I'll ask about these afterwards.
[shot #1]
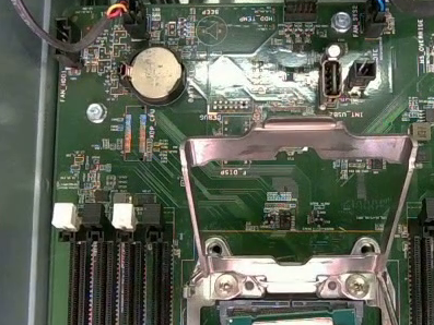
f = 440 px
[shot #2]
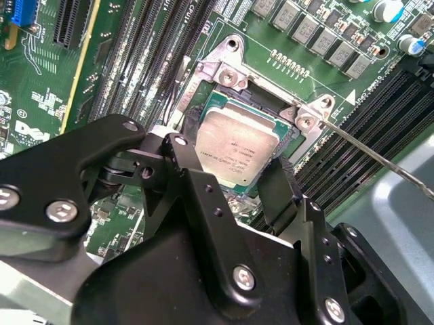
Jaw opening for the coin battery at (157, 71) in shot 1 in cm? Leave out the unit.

2.3

